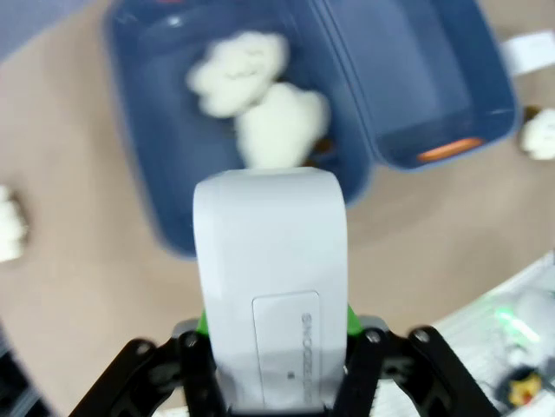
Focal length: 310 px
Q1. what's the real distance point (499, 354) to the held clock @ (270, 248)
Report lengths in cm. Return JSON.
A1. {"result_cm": 80.5}

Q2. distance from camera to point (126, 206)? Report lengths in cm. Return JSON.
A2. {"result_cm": 35.6}

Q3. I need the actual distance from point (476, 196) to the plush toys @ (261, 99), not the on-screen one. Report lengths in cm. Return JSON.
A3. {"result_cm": 32.1}

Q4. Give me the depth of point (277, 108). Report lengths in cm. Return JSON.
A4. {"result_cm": 30.7}

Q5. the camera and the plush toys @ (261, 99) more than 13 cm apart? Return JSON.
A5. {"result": true}

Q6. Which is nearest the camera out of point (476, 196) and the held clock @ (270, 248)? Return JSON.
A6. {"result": "held clock @ (270, 248)"}

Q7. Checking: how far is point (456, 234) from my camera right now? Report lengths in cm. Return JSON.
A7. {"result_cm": 38.8}

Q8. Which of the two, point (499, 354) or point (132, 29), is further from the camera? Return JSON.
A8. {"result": "point (499, 354)"}

